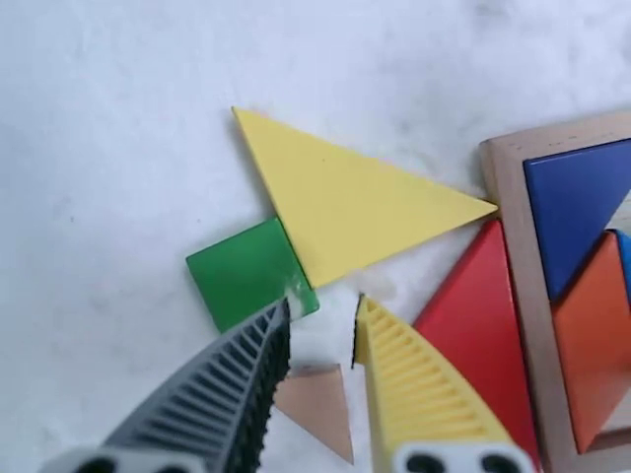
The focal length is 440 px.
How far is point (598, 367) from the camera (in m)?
0.156
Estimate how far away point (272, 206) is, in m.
0.163
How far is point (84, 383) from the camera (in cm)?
16.6
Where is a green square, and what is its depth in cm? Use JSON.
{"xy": [242, 271], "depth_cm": 15.6}
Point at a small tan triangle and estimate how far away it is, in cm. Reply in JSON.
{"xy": [315, 404], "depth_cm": 16.3}
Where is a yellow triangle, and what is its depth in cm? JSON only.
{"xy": [345, 207], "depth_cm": 15.6}
